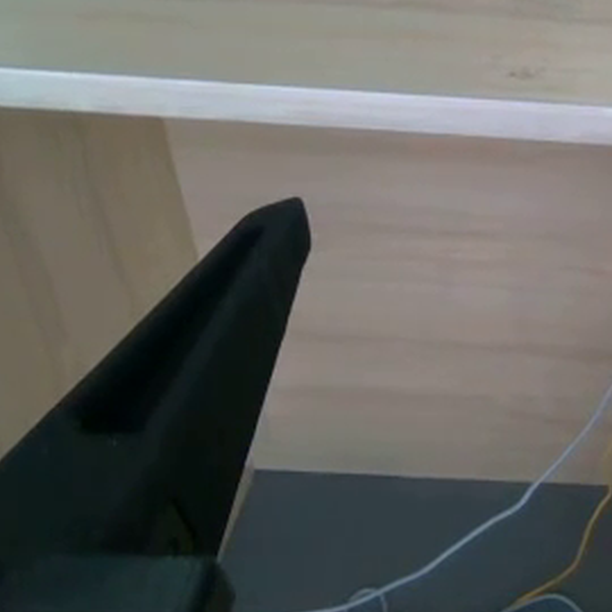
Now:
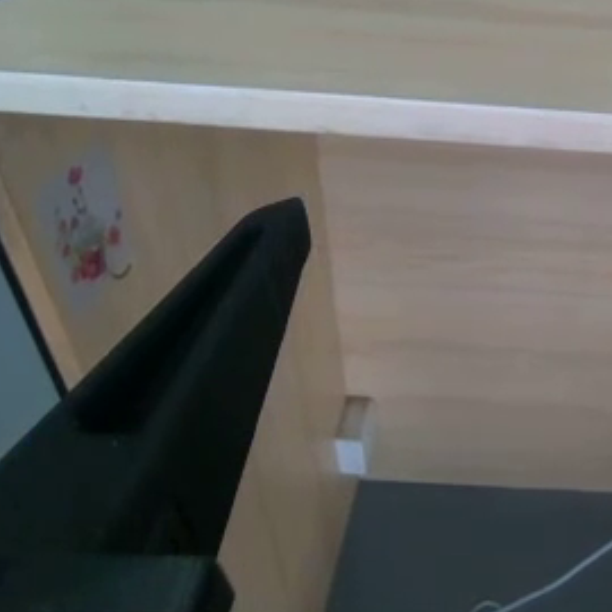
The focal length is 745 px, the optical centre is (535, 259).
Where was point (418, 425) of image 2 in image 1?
[302, 409]
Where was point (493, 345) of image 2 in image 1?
[362, 330]
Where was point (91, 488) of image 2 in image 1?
on the gripper
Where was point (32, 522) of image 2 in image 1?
on the gripper
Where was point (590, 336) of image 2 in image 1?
[456, 322]
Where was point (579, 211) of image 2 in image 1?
[425, 197]
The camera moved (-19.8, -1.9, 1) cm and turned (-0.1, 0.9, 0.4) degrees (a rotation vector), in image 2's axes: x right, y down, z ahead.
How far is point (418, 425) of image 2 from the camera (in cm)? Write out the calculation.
In image 1: (302, 409)
Lens distortion: small
With the camera's turn undone = (302, 409) rotated by (0.1, -0.9, -0.4) degrees = (290, 410)
Parallax in x = 290 − 418 = -128 px
Pixels from centre = 290 − 535 = -245 px
Depth = (focal length × move right − pixels from centre × move ahead) ÷ parallax = (745 × (-19.8) − (-245) × 1) ÷ (-128) = (-14751 − (-245)) ÷ (-128) = -14506 ÷ (-128) = 113.3 cm
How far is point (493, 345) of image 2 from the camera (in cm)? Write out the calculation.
In image 1: (362, 330)
Lens distortion: small
With the camera's turn undone = (362, 330) rotated by (0.1, -0.9, -0.4) degrees = (350, 330)
Parallax in x = 350 − 493 = -143 px
Pixels from centre = 350 − 535 = -185 px
Depth = (focal length × move right − pixels from centre × move ahead) ÷ parallax = (745 × (-19.8) − (-185) × 1) ÷ (-143) = (-14751 − (-185)) ÷ (-143) = -14566 ÷ (-143) = 101.9 cm
